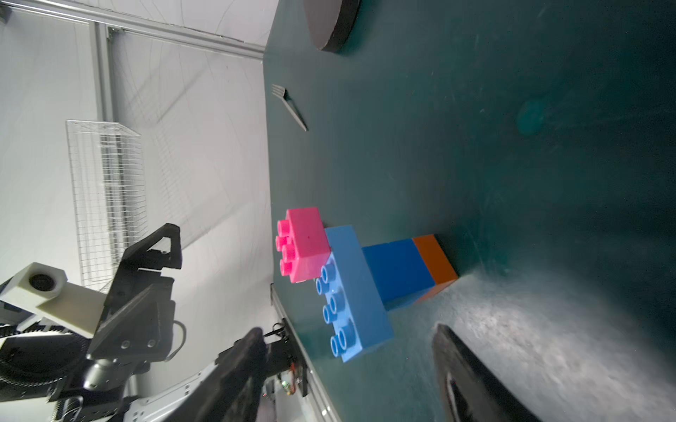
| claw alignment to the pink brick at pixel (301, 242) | Left: 0.02 m, up: 0.01 m |
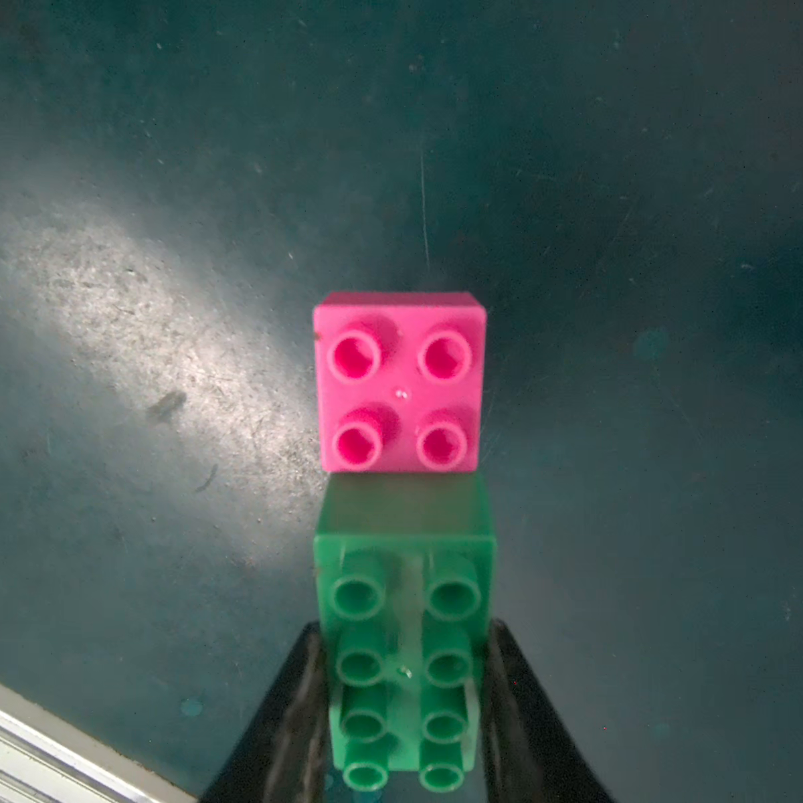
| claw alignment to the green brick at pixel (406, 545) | Right: 0.00 m, up: 0.03 m |
